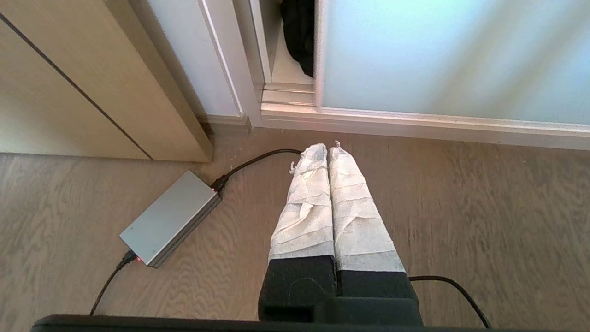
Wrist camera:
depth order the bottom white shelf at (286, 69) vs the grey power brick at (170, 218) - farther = the bottom white shelf
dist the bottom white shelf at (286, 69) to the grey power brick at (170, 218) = 0.495 metres
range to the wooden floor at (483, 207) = 0.734 metres
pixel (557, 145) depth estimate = 0.784 metres
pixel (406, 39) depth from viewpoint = 0.548 metres
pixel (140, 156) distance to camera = 0.768 metres
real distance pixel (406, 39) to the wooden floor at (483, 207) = 0.460 metres
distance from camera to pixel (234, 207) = 0.752 metres
